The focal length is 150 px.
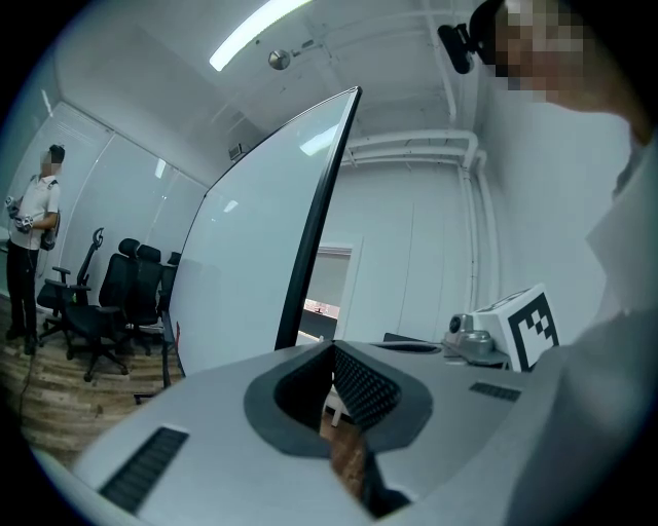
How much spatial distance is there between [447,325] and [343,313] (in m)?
0.914

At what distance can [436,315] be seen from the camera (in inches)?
42.94

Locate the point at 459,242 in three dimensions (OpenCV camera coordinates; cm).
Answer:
(113.8, -17.9, 113.0)

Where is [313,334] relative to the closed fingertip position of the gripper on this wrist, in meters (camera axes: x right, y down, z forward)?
(-0.172, 0.652, 1.338)

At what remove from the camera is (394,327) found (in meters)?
1.224

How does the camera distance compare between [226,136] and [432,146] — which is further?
[226,136]

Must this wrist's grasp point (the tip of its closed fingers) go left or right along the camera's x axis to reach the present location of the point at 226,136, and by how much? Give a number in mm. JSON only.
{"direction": "left", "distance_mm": 1748}

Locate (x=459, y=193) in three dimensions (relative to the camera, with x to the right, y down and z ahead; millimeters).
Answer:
(1284, -693, 1202)

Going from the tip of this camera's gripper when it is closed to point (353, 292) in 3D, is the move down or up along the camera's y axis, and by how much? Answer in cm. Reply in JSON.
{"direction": "down", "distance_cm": 22.8}

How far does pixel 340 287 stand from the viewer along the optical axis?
1.637 meters

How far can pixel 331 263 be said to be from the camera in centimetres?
176.5

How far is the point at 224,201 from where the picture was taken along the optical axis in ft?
1.803

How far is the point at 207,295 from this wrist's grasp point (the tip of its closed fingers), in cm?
50.2

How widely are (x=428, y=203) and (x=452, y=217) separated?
0.894 ft

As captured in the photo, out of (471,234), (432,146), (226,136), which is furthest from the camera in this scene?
(226,136)

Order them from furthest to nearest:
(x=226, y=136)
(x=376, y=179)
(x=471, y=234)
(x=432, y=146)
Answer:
(x=226, y=136)
(x=376, y=179)
(x=432, y=146)
(x=471, y=234)

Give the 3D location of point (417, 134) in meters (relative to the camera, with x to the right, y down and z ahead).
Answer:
(0.845, -1.242, 1.111)

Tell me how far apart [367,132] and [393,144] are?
65.8 centimetres

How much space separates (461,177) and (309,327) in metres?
2.153

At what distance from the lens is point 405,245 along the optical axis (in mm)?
1352

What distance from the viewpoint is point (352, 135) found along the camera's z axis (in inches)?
70.76

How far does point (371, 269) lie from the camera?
1.445 meters

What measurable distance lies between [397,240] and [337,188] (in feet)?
3.452

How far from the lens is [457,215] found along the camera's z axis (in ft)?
3.874

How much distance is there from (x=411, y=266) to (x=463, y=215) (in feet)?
2.355

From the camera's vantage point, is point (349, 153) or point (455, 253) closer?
point (455, 253)

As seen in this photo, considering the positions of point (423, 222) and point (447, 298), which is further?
point (423, 222)
